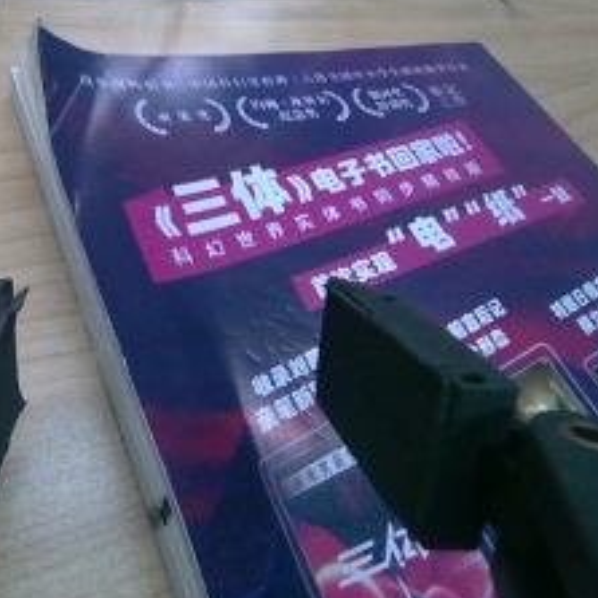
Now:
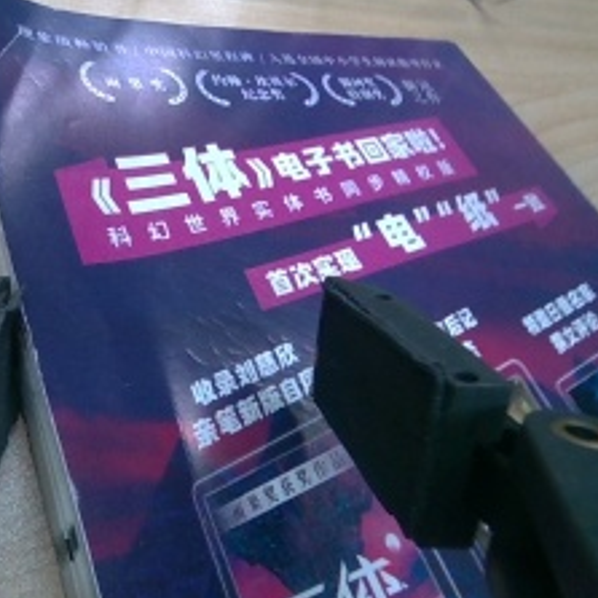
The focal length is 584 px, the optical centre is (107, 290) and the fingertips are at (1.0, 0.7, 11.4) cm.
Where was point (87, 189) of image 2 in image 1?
[151, 216]
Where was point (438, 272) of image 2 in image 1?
[468, 267]
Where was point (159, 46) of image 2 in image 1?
[202, 79]
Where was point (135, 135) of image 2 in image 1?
[188, 164]
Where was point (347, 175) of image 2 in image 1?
[379, 184]
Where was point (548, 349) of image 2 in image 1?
[576, 332]
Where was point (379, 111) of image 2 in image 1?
[407, 119]
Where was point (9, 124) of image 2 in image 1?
[82, 166]
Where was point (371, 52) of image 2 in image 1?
[397, 62]
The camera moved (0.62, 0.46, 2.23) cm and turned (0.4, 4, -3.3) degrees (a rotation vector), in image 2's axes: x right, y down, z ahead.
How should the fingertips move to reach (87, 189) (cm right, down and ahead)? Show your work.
Match in image 1: (151, 216)
Lens distortion: small
Corrected for the turn = (151, 216) rotated by (-0.4, -4, 3.3) degrees = (114, 222)
Disparity in y = 222 − 189 = 33 px
Pixels from centre = 222 − 290 = -68 px
Depth = (focal length × move down − pixels from centre × move ahead) / disparity = (584 × 0.46 − (-68) × 2.23) / 33 = (268.64 − (-151.64)) / 33 = 420.28 / 33 = 12.7 cm
Right of the camera = (x − centre x) × depth / focal length = (87 − 107) × 12.7 / 584 = -0.4 cm
Down from the camera = (y − centre y) × depth / focal length = (189 − 290) × 12.7 / 584 = -2.2 cm
Offset = (right, down, depth) − fingertips = (-0.4, -2.2, 12.7) − (1.0, 0.7, 11.4) = (-1.4, -2.9, 1.3) cm
Between the fingers? no
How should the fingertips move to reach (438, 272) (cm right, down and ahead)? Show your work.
Match in image 1: (468, 267)
Lens distortion: small
Corrected for the turn = (468, 267) rotated by (-0.4, -4, 3.3) degrees = (414, 291)
Disparity in x = 414 − 438 = -24 px
Pixels from centre = 414 − 107 = 307 px
Depth = (focal length × move right − pixels from centre × move ahead) / disparity = (584 × 0.62 − 307 × 2.23) / (-24) = (362.08 − 684.61) / (-24) = -322.53 / (-24) = 13.4 cm
Right of the camera = (x − centre x) × depth / focal length = (438 − 107) × 13.4 / 584 = 7.6 cm
Down from the camera = (y − centre y) × depth / focal length = (272 − 290) × 13.4 / 584 = -0.4 cm
Offset = (right, down, depth) − fingertips = (7.6, -0.4, 13.4) − (1.0, 0.7, 11.4) = (6.6, -1.1, 2.0) cm
Between the fingers? no
